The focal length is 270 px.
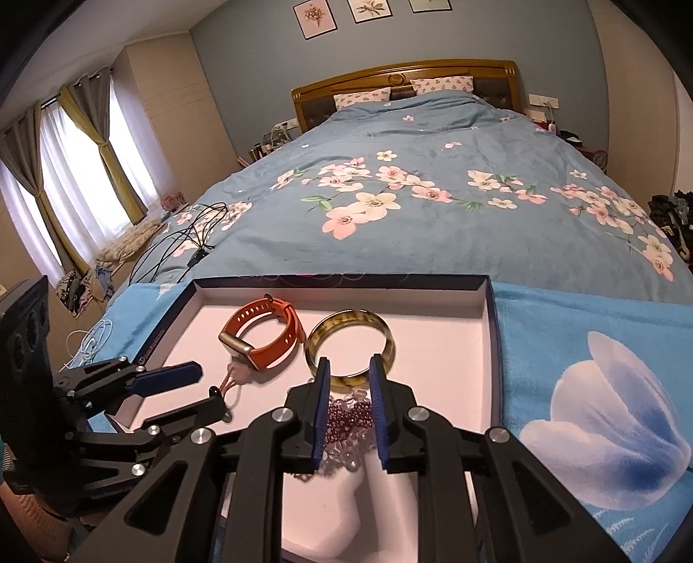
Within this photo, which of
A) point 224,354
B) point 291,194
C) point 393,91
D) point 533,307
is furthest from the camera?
point 393,91

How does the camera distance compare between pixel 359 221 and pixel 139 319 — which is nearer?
pixel 139 319

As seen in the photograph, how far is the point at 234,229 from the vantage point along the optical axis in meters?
0.56

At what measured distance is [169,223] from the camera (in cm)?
93.3

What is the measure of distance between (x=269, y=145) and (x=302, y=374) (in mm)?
2548

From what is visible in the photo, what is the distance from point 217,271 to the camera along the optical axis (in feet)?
1.56

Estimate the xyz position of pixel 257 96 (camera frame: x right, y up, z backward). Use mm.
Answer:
(-863, 1934, -1872)

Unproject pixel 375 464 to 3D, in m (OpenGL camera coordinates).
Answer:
(0.015, -0.091, -0.127)

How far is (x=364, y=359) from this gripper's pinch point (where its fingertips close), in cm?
5.1

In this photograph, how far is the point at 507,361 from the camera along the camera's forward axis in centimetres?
14.6

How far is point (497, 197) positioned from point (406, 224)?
0.25 metres

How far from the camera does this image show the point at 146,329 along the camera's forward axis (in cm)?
28.0

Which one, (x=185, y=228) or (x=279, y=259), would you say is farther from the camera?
(x=185, y=228)

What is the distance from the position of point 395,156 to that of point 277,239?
1.602 ft

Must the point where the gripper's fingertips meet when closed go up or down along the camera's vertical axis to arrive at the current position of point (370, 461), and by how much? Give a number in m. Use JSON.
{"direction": "down", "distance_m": 0.054}

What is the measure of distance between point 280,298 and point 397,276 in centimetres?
10.9

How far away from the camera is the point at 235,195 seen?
95.6 cm

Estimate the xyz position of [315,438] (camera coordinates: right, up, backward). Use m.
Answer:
(-0.010, -0.042, -0.073)

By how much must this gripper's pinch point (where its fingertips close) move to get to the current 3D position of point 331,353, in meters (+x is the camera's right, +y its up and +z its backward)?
(-0.013, -0.002, -0.061)

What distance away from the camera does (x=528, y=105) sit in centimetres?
123.0

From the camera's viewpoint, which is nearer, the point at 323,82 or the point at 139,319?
the point at 139,319

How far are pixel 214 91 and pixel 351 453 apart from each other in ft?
10.43

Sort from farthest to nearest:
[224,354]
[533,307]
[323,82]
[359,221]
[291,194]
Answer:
1. [323,82]
2. [291,194]
3. [359,221]
4. [224,354]
5. [533,307]

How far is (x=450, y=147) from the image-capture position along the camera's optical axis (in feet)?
2.51

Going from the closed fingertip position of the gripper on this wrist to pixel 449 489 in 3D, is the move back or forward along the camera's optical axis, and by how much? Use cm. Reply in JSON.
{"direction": "back", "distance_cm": 8.1}

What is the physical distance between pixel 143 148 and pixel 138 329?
2.63 meters

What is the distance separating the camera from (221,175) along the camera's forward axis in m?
2.35
